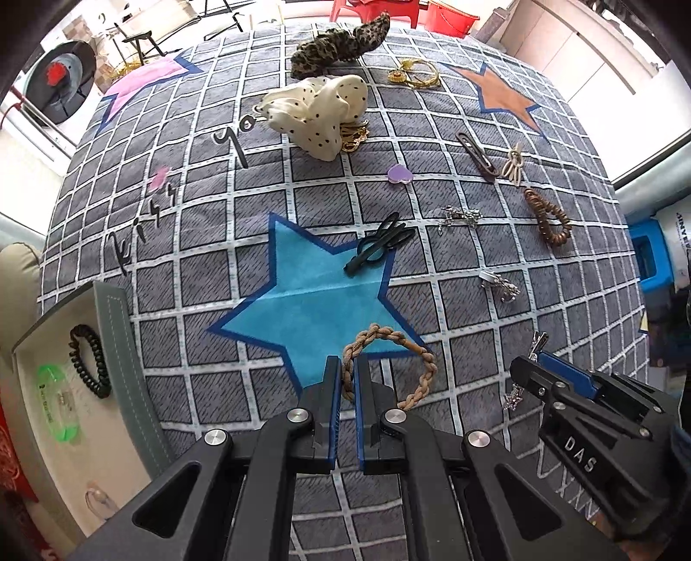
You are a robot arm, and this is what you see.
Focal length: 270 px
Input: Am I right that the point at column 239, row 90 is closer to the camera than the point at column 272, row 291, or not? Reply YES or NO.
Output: NO.
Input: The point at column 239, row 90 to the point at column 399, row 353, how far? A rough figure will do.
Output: 28 cm.
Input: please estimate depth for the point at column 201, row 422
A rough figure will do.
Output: 14 cm.
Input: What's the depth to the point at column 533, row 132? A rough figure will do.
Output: 21 cm.
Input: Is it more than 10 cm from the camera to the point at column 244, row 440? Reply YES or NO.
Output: NO.
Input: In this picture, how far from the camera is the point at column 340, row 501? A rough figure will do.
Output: 14 cm.
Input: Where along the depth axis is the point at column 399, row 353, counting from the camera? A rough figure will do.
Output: 16 cm.
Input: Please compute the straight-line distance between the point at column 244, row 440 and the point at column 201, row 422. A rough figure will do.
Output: 11 cm.
